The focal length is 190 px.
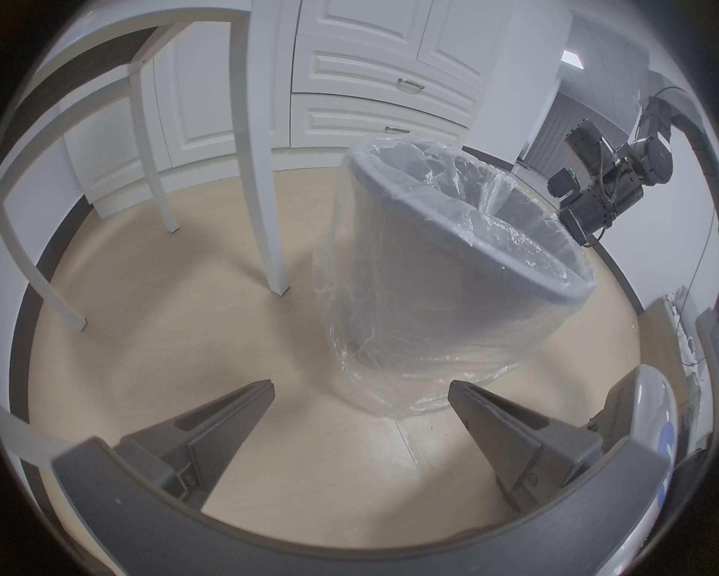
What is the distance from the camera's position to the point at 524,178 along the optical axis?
5.324 ft

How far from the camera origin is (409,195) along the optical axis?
0.09 metres

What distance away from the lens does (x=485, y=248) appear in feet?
0.24

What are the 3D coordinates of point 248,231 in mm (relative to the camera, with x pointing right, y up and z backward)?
(-242, 126, -385)

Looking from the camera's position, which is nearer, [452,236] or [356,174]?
[452,236]

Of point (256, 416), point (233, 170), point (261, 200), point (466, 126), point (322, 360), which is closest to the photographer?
point (256, 416)

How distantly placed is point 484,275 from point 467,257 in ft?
0.04

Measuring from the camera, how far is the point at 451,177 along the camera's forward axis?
0.21 m

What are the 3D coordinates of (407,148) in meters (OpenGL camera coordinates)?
(0.056, 0.157, -0.185)

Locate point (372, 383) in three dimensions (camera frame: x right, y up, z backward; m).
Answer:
(0.019, -0.130, -0.251)

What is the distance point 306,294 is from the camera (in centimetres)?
32.0

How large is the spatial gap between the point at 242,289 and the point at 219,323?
0.220 feet

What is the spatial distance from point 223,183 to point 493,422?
2.565 ft

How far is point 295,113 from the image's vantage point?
0.46 meters

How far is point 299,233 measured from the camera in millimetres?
410

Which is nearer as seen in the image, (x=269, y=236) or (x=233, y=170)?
(x=269, y=236)

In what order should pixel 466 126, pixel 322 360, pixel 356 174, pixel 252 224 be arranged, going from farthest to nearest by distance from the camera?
pixel 466 126
pixel 322 360
pixel 252 224
pixel 356 174

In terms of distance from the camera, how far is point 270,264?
25.5cm

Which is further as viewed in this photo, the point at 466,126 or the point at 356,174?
the point at 466,126

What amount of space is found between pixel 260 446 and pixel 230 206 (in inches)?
20.78

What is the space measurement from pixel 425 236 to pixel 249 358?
0.874 ft

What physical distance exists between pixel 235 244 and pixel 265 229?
0.20m

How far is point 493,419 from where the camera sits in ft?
0.18
